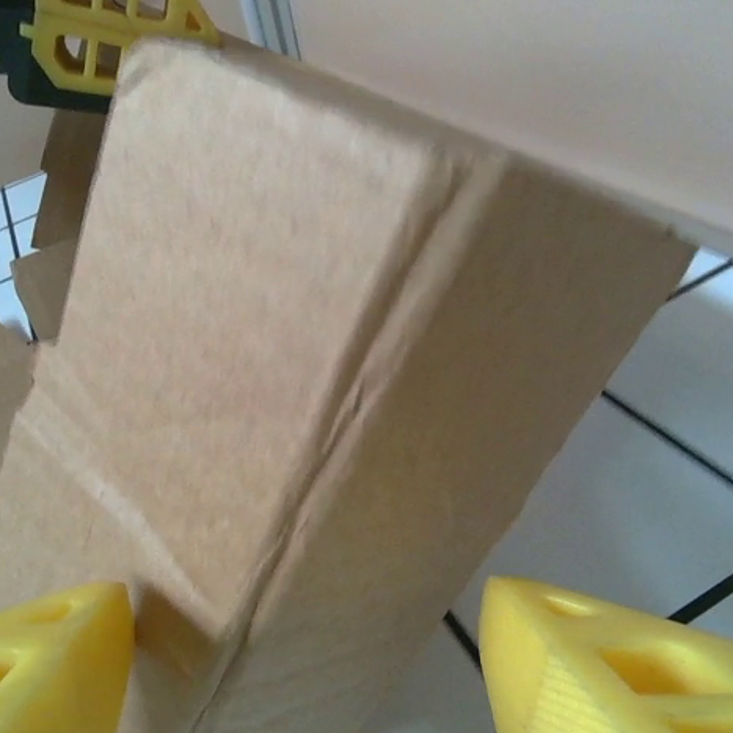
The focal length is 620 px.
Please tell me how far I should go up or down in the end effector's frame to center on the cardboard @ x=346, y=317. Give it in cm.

up 4.6 centimeters

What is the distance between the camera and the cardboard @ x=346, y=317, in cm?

approximately 7.4 centimeters

